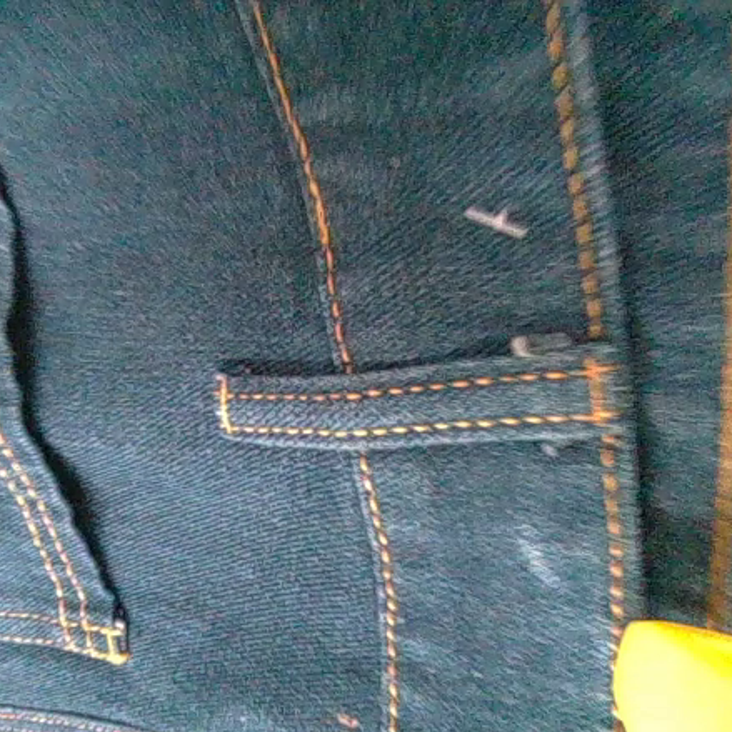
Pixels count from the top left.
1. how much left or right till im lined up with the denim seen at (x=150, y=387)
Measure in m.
0.029 left
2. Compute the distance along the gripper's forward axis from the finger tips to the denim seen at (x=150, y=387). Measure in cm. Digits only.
5.2
